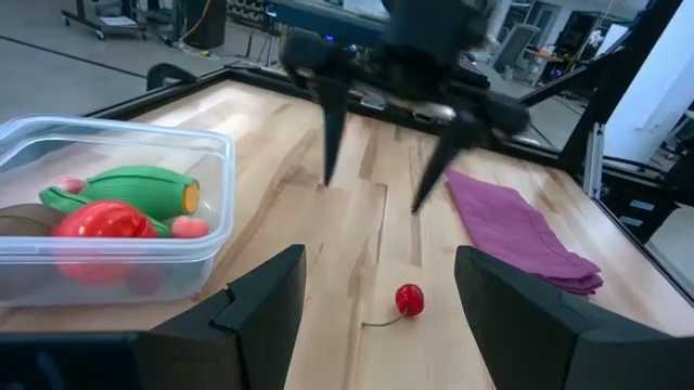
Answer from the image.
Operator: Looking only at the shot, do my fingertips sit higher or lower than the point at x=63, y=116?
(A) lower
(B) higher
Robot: (A) lower
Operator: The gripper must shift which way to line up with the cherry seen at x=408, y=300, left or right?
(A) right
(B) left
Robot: (A) right
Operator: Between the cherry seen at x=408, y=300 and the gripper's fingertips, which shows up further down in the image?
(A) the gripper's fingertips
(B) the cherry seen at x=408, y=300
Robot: (B) the cherry seen at x=408, y=300
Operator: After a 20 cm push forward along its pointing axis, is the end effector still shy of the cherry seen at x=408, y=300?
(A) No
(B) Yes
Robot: (A) No
